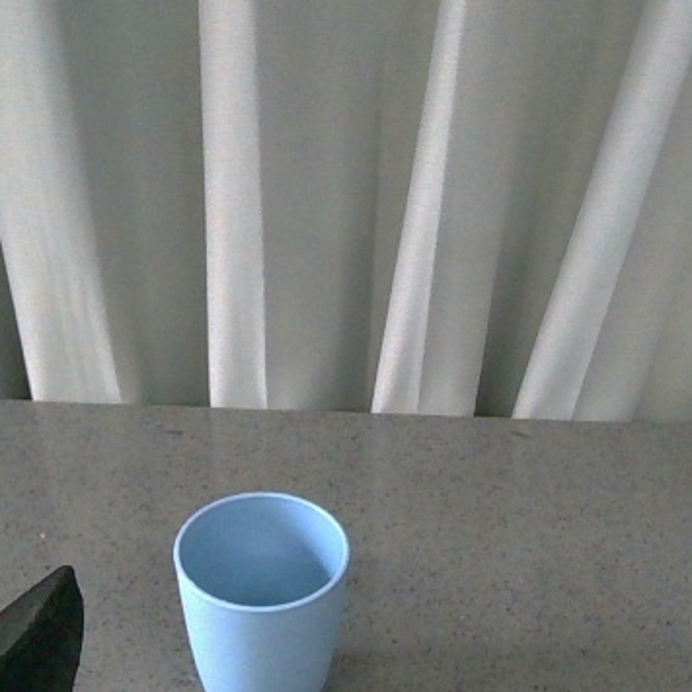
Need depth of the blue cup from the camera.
31.4 centimeters
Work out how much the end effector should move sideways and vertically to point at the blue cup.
3.4 centimeters left, 15.1 centimeters down
